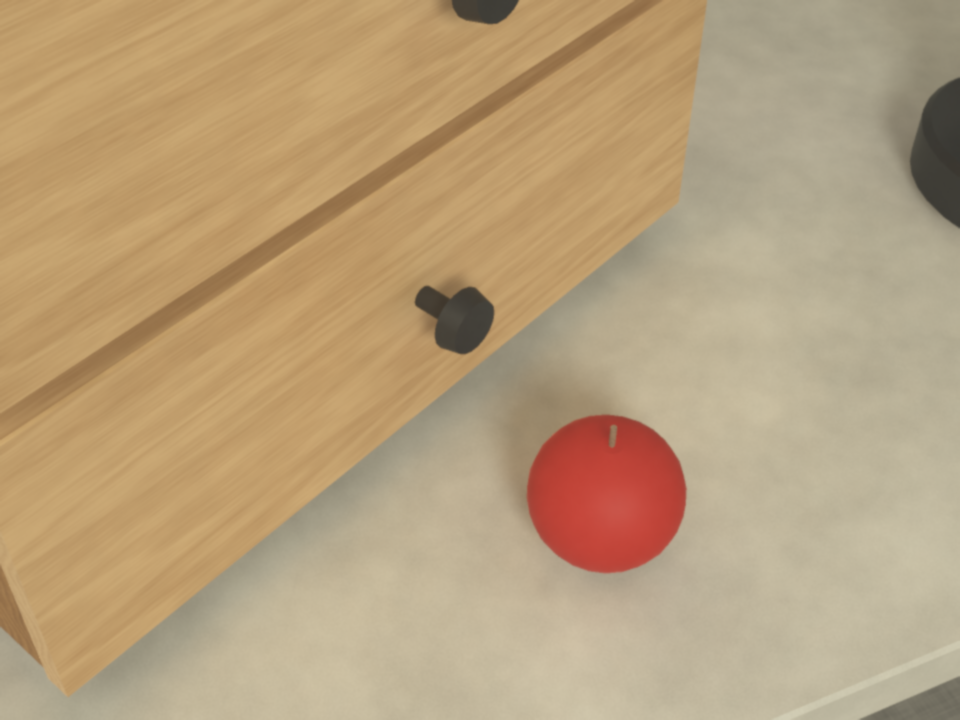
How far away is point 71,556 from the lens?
44.7cm

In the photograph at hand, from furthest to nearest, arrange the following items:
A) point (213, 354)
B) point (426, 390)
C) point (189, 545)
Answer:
point (426, 390) > point (189, 545) > point (213, 354)

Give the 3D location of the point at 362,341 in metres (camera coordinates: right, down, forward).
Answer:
(-0.046, -0.007, 0.522)

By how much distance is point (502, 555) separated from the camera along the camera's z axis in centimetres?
55.5

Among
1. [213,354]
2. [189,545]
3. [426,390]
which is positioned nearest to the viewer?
[213,354]

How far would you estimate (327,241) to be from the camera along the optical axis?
1.552 ft

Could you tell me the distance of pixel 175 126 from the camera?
1.229 ft

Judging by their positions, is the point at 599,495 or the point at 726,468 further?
the point at 726,468

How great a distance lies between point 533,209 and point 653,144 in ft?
0.301

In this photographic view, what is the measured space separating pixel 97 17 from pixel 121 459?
16.2 cm

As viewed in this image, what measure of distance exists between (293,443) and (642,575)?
15.3cm

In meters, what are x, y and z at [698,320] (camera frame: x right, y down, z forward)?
(0.107, -0.019, 0.656)

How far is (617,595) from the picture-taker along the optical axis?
0.541 m

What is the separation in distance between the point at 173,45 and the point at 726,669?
31.4 centimetres

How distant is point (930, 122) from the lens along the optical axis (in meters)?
0.715

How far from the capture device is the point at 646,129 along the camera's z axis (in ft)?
2.040

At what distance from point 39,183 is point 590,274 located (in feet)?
1.225

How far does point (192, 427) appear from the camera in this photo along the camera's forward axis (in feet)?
1.524

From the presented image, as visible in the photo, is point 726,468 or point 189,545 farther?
point 726,468

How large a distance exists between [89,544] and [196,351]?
7.5 centimetres

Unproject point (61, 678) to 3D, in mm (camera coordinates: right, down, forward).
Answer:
(-149, 114, 476)

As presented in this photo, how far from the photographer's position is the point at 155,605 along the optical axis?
1.638ft

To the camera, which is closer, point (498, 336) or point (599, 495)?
point (599, 495)
